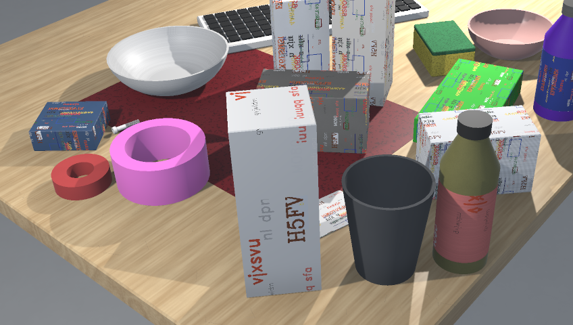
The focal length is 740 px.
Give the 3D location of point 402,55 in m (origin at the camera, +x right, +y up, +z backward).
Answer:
(0.173, 0.159, -1.105)

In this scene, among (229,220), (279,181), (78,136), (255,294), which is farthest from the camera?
(78,136)

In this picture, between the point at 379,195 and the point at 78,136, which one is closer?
the point at 379,195

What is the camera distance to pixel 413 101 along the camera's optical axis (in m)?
0.995

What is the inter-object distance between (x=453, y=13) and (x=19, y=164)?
71.8 cm

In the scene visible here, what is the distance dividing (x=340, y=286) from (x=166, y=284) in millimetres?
172

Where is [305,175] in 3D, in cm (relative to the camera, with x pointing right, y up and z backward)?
(1.6, -1.1, -63.5)

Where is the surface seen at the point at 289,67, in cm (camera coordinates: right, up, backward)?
(0.4, 13.0, -101.2)

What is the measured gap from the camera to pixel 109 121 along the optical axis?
991 mm

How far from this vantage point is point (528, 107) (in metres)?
0.969

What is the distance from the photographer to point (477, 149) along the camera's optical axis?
2.143 feet

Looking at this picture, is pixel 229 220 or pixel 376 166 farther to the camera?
pixel 229 220

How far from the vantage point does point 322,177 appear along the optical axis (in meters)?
0.865

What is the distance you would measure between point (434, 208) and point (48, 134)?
48.0 cm

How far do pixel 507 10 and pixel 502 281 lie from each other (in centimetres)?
86.3

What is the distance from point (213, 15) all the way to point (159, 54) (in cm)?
15.8

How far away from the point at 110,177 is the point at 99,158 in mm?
30

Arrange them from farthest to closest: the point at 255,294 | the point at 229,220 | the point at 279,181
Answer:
1. the point at 229,220
2. the point at 255,294
3. the point at 279,181

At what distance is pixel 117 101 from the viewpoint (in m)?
1.033

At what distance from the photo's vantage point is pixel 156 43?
1112 mm

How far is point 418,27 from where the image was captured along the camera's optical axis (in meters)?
1.091

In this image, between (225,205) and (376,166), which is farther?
(225,205)

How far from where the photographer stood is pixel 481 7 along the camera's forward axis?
1.232 meters
